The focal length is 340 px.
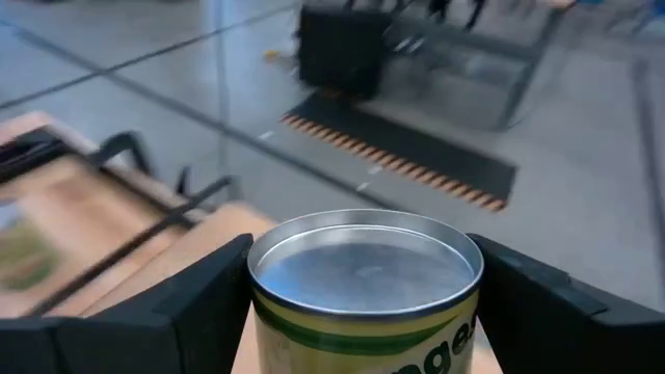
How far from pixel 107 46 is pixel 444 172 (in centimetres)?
304.4

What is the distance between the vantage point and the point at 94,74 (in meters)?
2.572

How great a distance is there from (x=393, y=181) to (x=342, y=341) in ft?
6.220

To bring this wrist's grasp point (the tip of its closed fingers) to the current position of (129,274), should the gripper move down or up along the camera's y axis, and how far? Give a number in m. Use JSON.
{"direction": "down", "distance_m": 0.097}

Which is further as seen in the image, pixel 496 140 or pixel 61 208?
pixel 496 140

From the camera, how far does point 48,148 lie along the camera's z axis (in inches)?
23.47

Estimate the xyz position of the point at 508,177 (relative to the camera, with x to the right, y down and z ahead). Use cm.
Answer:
(108.6, -7.1, 205.6)

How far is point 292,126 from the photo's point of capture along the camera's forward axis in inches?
88.65

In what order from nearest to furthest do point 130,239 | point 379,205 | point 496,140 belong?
point 130,239, point 379,205, point 496,140

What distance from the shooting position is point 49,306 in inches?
16.17

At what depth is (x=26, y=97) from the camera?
7.452 feet

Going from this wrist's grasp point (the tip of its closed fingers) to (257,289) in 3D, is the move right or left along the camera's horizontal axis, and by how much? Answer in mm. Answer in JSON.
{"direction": "left", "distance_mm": 29}

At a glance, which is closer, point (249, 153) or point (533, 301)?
point (533, 301)

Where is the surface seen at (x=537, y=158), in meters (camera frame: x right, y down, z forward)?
(1.388, -0.203, 2.254)

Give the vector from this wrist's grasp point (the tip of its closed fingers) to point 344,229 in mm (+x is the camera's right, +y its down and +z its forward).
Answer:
(-6, -5, 3)

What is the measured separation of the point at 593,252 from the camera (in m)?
1.692

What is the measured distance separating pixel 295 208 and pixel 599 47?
14.277ft

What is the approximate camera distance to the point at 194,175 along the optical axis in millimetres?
1828

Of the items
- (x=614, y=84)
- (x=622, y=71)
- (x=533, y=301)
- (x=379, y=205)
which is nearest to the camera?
(x=533, y=301)

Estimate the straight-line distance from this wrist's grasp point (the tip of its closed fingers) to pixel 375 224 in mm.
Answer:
10

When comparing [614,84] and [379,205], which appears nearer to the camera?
[379,205]

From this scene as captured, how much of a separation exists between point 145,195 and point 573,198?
225.1 centimetres

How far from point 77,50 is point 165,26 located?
2.812 ft

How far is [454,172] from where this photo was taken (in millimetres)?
2042

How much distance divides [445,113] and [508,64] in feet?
3.259

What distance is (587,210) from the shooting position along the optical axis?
1.918 metres

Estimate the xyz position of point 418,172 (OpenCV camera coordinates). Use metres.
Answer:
(0.520, -0.093, 2.010)
